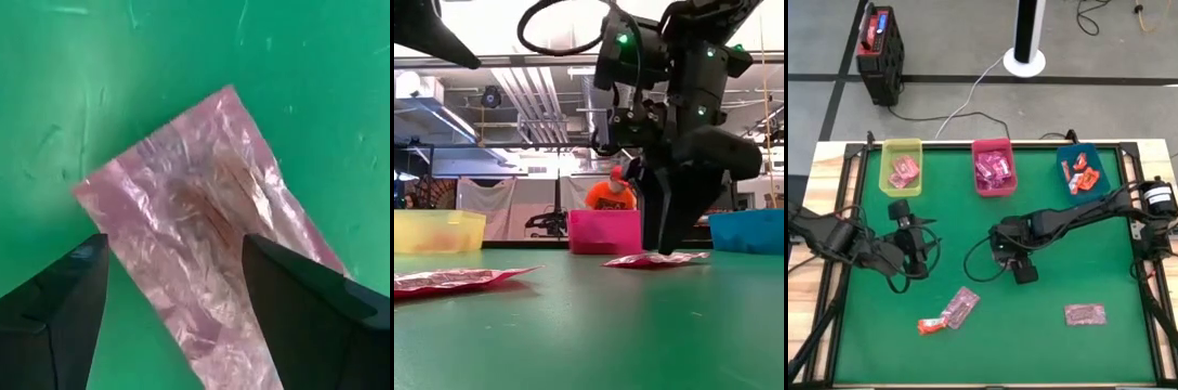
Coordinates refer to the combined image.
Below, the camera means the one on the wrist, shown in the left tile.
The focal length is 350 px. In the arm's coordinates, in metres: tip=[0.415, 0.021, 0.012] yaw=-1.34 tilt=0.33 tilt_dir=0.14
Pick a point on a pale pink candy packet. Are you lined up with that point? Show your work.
Pale pink candy packet: at (223, 152)
Where the gripper would land: (183, 248)
Offset right in the picture ≈ 0.014 m
Offset up in the picture ≈ 0.033 m
Picture right, in the arm's axes = (cos(yaw), sin(yaw)) = (cos(-1.34), sin(-1.34)) = (0.229, -0.973)
Picture up, in the arm's axes = (-sin(yaw), cos(yaw)) = (0.973, 0.229)
Move = offset right × picture right + offset up × picture up = 0.014 × (0.229, -0.973) + 0.033 × (0.973, 0.229) = (0.035, -0.006) m
New position = tip + move = (0.415, 0.021) + (0.035, -0.006) = (0.450, 0.015) m
Length of the move = √(0.035² + (-0.006)²) = 0.036 m
Lined up (within 0.02 m)? 0.036 ≥ 0.02, so no
